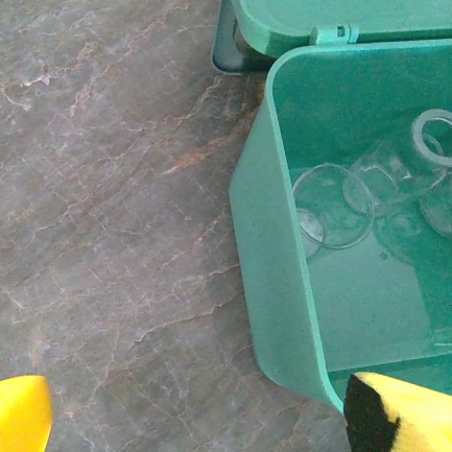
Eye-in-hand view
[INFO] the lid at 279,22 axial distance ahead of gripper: 142 millimetres
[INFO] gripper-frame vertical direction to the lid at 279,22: Up
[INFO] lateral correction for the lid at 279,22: Right
